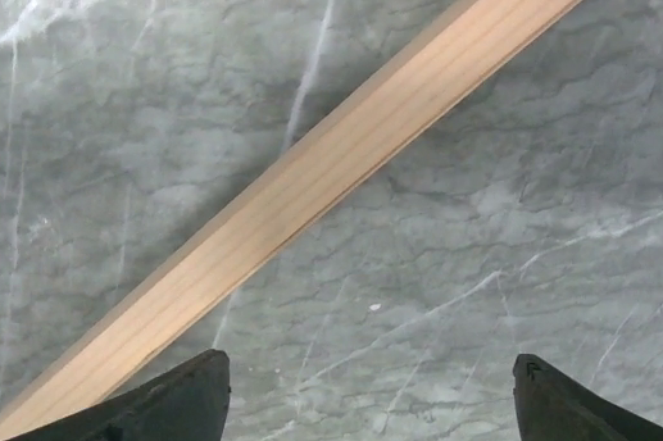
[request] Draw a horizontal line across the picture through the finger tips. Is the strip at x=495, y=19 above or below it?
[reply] above
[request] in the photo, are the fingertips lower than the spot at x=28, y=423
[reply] no
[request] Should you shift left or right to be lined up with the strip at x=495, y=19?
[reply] right
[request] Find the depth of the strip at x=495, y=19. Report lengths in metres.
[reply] 0.147 meters
